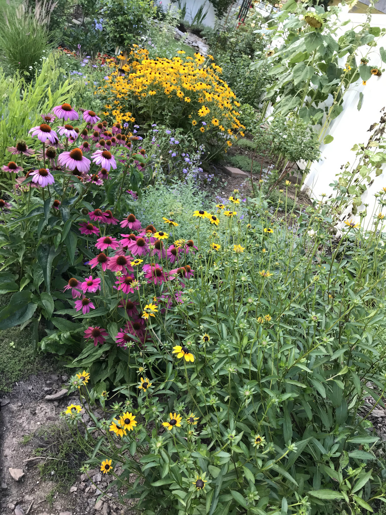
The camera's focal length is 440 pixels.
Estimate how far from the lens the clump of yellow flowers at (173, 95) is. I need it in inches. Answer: Maybe 105.2 in.
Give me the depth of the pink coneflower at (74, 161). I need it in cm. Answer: 131.6 cm or so.
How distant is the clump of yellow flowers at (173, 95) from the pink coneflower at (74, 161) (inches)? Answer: That's roughly 60.7 in.
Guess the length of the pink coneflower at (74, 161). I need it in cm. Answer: I'd guess 9.5 cm.
